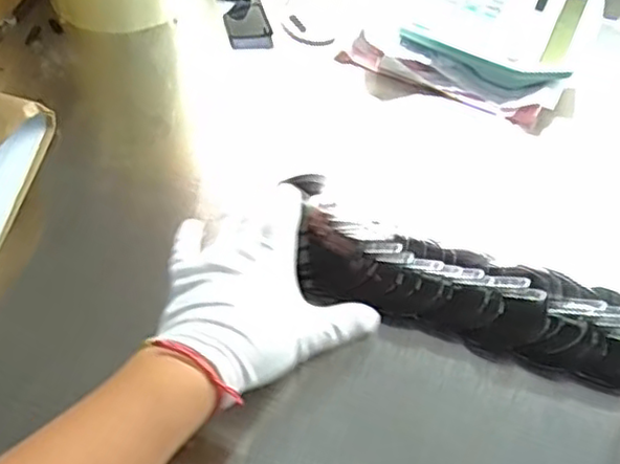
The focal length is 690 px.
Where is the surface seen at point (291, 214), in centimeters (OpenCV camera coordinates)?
(-1.2, -1.1, 45.2)

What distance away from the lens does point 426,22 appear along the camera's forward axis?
58.4 centimetres

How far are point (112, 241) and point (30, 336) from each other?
146mm

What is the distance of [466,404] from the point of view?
15.75 inches

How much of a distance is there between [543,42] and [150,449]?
442 mm

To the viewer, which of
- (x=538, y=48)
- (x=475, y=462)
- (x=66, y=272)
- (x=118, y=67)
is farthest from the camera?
(x=66, y=272)

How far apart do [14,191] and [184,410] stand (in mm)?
255

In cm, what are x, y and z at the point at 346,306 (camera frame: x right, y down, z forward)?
(2.2, 4.6, 42.4)

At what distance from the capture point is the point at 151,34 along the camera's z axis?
0.624 meters

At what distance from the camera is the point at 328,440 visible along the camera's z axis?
38.9 centimetres

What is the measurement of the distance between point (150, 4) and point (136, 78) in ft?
0.233

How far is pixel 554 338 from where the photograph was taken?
1.352 ft

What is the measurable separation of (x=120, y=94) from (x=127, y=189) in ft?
0.626

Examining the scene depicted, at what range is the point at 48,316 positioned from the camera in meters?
0.800

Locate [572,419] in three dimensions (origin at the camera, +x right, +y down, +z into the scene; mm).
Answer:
(150, 107, 396)

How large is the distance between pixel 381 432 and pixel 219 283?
126mm

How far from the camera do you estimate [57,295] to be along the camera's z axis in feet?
2.634

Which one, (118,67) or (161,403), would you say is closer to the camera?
(161,403)

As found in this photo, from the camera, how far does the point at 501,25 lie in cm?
57.9

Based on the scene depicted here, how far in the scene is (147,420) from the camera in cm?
31.2

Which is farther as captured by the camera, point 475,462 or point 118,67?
point 118,67

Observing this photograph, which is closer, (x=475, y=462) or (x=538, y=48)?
(x=475, y=462)

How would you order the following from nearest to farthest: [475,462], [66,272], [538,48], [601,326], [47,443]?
[47,443], [475,462], [601,326], [538,48], [66,272]
